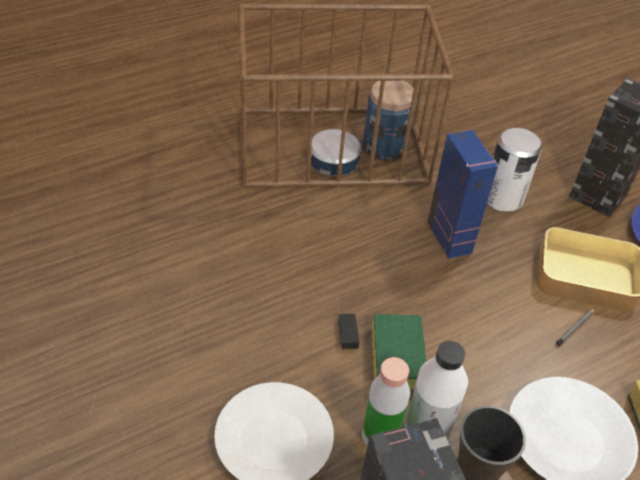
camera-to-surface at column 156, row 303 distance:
106.5 centimeters
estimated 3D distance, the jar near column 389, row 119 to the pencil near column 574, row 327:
42.4 centimeters
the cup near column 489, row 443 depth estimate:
92.7 centimeters
